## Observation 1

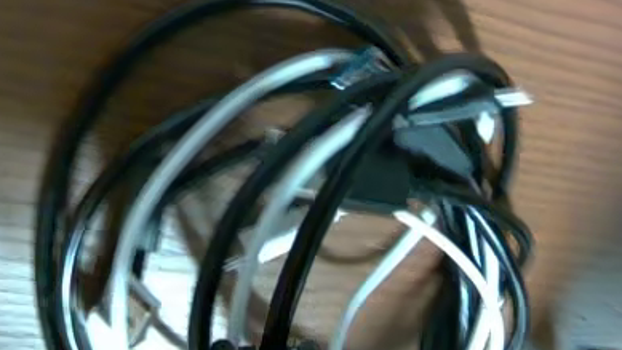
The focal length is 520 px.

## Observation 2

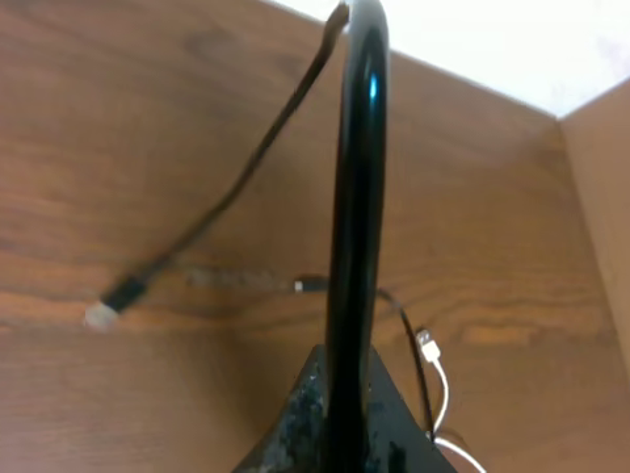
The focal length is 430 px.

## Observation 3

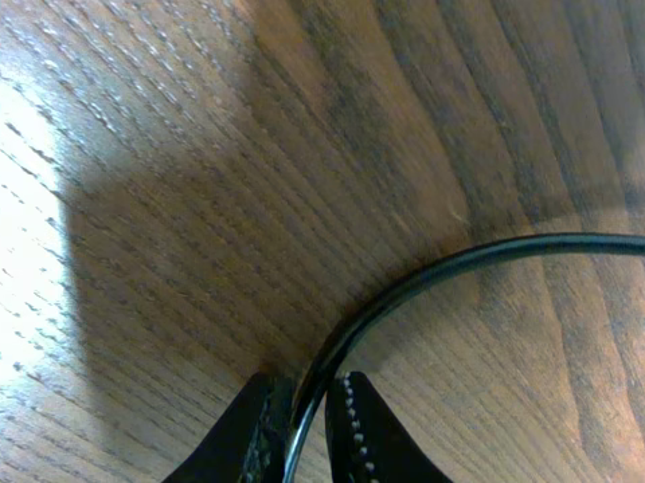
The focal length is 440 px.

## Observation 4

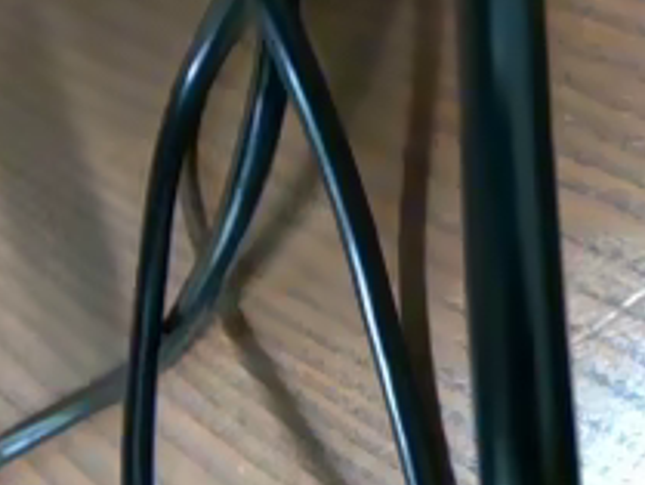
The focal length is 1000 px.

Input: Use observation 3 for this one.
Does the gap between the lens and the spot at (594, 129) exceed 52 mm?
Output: yes
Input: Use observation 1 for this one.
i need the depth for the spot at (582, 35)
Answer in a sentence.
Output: The camera is 156 mm from the spot at (582, 35).
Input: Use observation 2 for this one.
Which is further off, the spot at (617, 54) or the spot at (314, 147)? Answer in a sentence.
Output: The spot at (617, 54) is the more distant one.
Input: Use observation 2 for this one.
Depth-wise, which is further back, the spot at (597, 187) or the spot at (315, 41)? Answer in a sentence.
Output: The farther one is the spot at (597, 187).
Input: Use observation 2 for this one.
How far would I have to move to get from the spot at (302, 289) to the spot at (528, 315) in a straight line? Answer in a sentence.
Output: The distance is about 279 mm.
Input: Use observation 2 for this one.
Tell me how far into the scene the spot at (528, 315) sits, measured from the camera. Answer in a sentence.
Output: The depth is 471 mm.
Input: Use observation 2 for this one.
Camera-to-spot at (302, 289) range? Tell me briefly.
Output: Looks like 359 mm.
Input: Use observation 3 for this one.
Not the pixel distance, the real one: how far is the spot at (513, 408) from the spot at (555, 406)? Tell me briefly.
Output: Estimated: 16 mm.
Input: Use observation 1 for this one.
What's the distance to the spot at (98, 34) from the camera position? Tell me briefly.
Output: Close to 106 mm.
